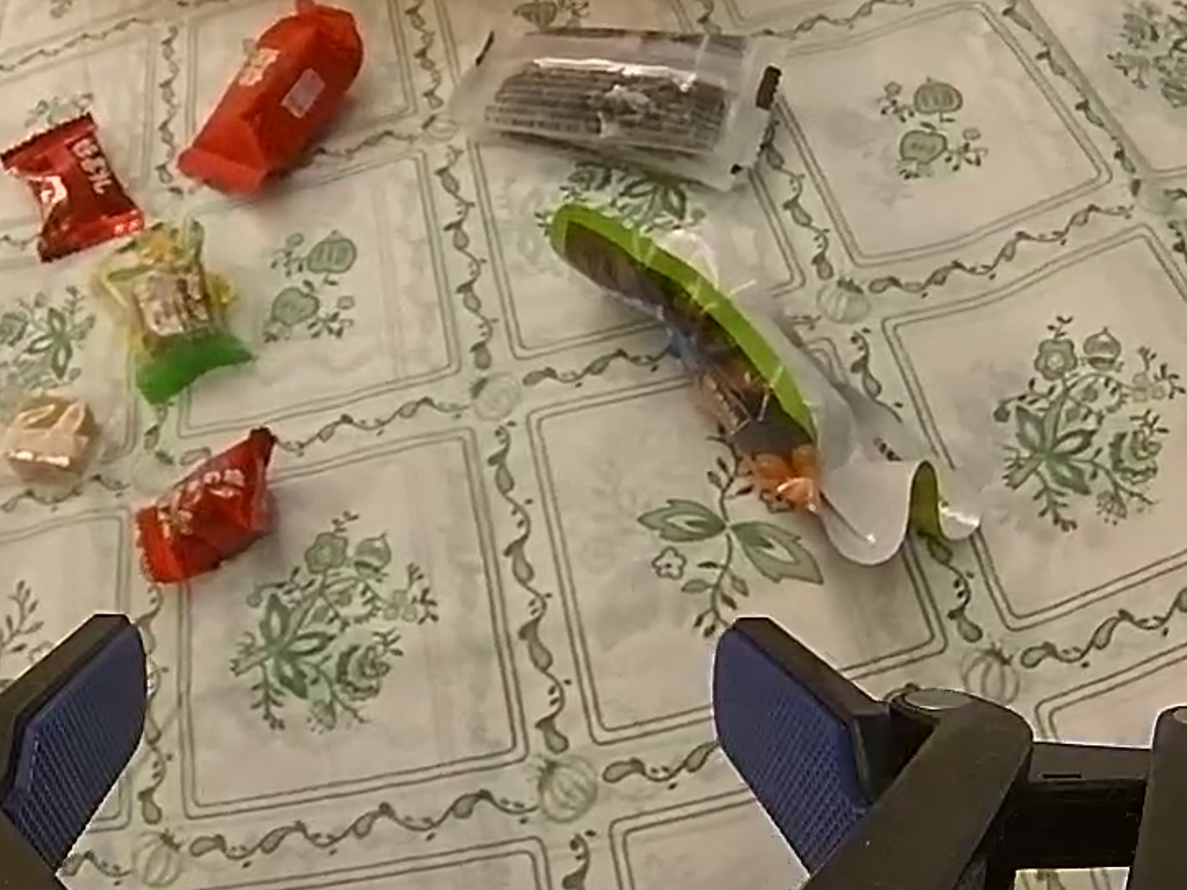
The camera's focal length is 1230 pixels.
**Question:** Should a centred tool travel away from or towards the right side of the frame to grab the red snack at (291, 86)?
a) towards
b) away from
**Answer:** b

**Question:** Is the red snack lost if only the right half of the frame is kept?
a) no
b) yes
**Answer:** b

